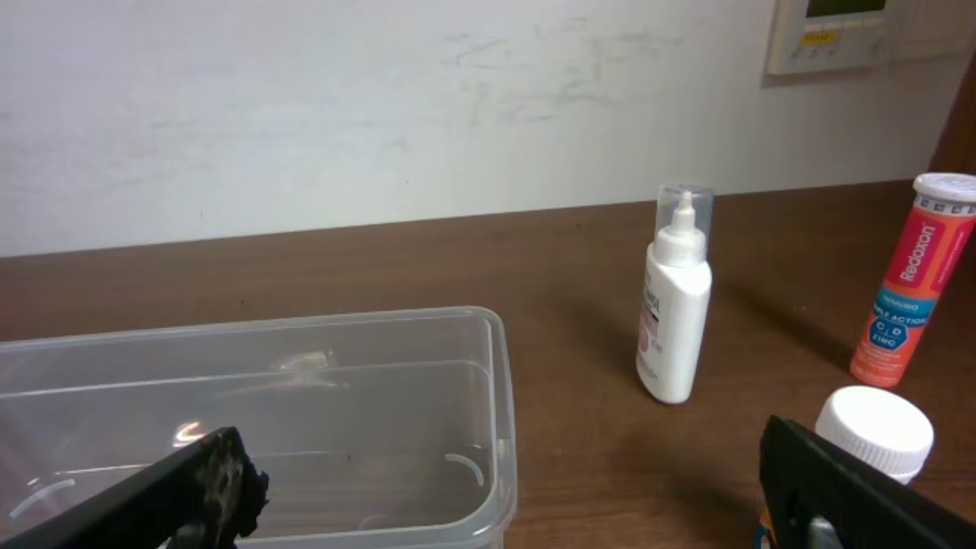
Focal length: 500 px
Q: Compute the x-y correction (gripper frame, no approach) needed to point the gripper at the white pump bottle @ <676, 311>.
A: 111 millimetres to the right / 69 millimetres down
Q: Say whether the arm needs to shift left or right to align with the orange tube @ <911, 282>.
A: Right
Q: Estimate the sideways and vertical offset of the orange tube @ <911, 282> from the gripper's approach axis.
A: 250 millimetres to the right / 54 millimetres down
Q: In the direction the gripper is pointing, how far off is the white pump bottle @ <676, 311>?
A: ~181 millimetres
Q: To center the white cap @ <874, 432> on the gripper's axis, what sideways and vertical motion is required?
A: 130 millimetres to the right / 45 millimetres down
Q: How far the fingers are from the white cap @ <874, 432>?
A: ~148 millimetres
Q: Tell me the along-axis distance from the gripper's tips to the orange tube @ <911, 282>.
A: ~189 millimetres
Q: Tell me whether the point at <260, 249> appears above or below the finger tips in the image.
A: Above
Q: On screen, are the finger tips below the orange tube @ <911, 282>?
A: Yes
